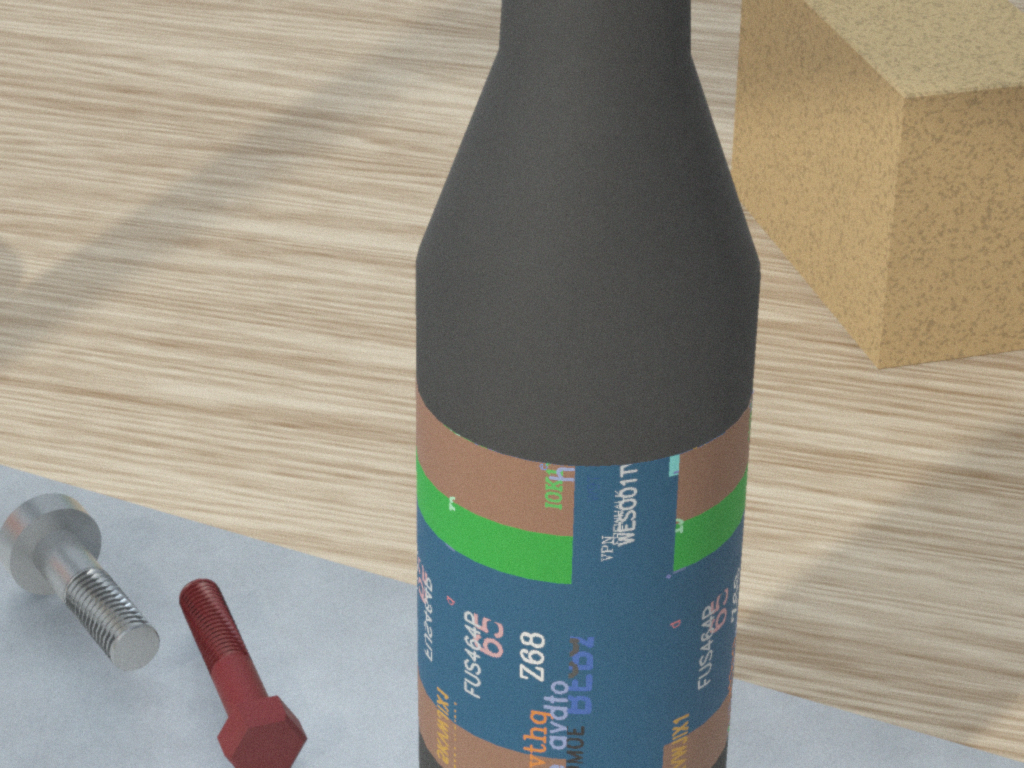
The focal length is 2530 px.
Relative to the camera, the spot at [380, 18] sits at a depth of 36.5 in.
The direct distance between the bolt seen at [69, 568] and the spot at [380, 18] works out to 15.7 in.
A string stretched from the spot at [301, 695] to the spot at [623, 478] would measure 6.1 in.
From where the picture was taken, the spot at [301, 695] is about 22.0 in away.
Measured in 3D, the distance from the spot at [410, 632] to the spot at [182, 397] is 5.4 in.
